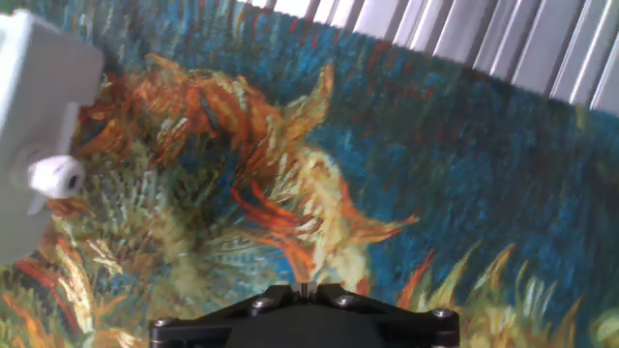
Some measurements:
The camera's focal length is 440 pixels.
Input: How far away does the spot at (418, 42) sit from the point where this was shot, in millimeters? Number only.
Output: 383
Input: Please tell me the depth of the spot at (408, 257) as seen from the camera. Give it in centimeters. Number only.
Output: 38.6
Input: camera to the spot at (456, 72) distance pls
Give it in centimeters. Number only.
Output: 38.0
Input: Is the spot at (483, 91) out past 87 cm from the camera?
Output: no
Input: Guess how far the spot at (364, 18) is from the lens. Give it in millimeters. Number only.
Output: 392
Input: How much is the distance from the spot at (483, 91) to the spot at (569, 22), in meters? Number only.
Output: 0.085
